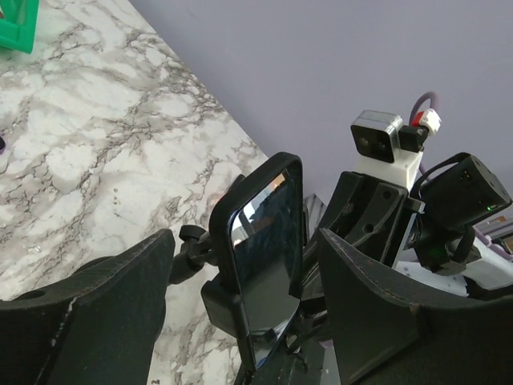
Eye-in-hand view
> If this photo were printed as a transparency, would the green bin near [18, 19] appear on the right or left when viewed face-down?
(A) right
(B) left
(A)
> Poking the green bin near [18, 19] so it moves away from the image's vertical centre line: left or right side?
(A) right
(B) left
(A)
